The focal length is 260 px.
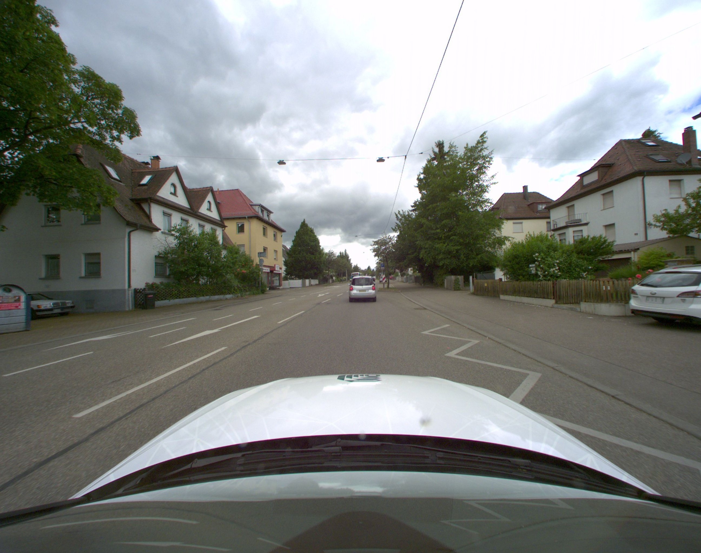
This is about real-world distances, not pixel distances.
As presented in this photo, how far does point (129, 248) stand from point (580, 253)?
22904 mm

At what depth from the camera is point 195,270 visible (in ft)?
58.9

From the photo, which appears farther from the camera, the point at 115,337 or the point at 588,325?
the point at 115,337

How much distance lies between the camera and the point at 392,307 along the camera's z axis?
1270cm

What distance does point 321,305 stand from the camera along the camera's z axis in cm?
1458

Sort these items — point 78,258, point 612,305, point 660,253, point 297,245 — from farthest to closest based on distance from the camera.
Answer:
point 297,245 > point 78,258 > point 660,253 > point 612,305

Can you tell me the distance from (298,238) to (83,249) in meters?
34.8

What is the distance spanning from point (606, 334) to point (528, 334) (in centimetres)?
151

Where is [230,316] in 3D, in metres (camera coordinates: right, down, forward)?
(-5.66, 1.85, 11.91)

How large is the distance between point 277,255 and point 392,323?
111 ft

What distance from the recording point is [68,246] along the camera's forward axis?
51.3 feet

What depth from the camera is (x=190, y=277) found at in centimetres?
1835

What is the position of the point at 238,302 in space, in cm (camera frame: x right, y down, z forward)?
(-825, 195, 1852)

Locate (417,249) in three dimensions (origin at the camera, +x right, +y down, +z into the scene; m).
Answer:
(6.19, -2.47, 25.99)

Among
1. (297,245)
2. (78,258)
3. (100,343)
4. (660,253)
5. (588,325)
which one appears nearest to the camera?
(588,325)

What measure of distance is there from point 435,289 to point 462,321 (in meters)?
15.1

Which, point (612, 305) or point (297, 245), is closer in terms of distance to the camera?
point (612, 305)

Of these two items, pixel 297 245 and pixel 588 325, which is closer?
pixel 588 325

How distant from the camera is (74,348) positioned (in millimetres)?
6992

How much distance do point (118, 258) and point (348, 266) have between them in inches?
2416

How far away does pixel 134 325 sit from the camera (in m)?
10.4

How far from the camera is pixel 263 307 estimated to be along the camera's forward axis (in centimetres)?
1509

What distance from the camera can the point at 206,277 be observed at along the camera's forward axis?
67.4 ft
